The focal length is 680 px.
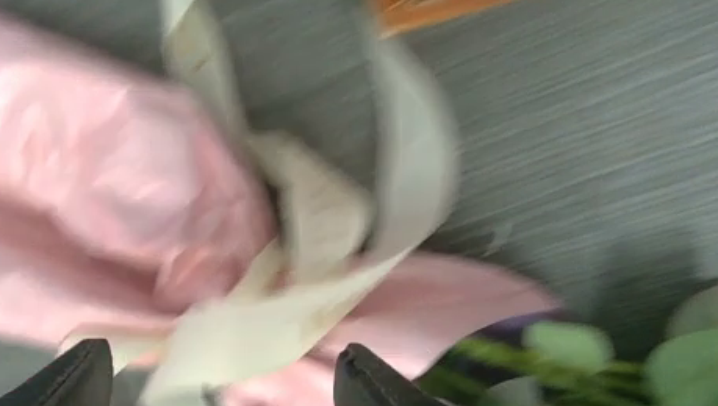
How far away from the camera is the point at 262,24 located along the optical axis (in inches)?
9.54

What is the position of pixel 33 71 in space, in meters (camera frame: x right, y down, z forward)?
(-0.113, -0.047, 0.224)

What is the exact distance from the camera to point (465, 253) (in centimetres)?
25.9

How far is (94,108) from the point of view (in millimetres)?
225

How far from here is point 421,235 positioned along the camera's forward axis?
217 millimetres

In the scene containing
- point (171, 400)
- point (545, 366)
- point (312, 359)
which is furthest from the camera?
point (171, 400)

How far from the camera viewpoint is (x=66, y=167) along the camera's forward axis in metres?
0.230

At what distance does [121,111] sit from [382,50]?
0.091 metres

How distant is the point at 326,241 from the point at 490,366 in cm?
7.8

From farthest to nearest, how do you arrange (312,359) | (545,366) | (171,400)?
(171,400), (545,366), (312,359)

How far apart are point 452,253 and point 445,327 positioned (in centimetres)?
6.0

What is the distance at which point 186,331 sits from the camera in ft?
0.642

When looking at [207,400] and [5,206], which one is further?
[207,400]

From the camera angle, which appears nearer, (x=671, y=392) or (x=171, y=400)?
(x=671, y=392)

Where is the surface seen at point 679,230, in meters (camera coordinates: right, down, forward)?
(0.106, 0.010, 0.251)

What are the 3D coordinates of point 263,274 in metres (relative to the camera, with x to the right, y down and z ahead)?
(-0.031, 0.023, 0.219)

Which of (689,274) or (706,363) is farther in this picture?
(689,274)

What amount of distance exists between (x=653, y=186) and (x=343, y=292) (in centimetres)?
11.6

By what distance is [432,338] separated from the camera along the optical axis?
7.85 inches

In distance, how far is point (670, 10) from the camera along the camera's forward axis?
0.767ft

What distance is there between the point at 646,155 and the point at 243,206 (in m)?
0.134

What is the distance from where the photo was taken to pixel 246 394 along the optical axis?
9.25 inches

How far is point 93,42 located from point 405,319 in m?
0.154
